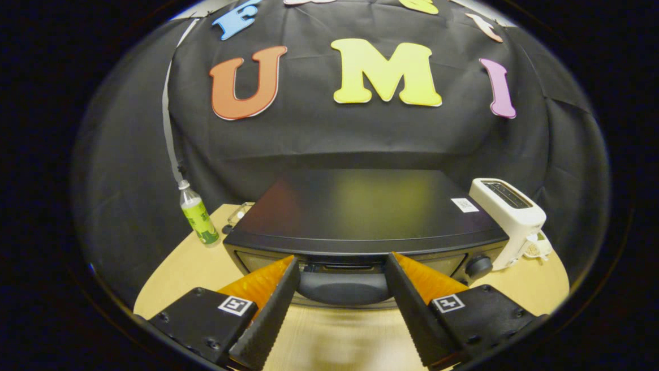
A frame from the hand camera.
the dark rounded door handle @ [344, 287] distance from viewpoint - 13.2 centimeters
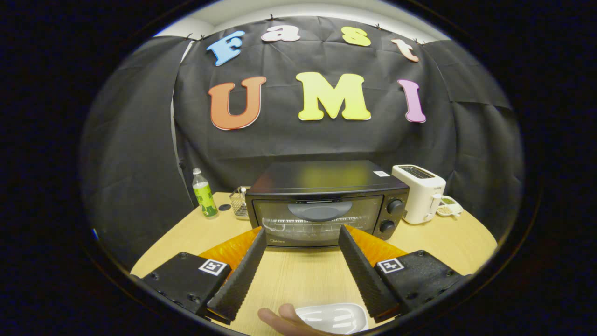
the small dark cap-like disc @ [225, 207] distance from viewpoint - 54.5 centimeters
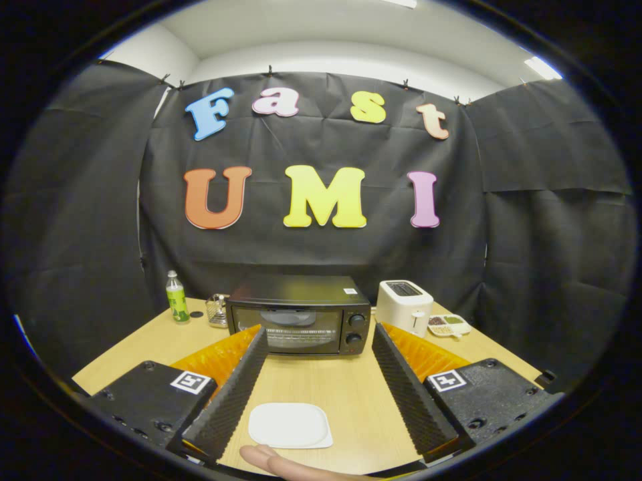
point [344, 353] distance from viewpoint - 48.3 centimeters
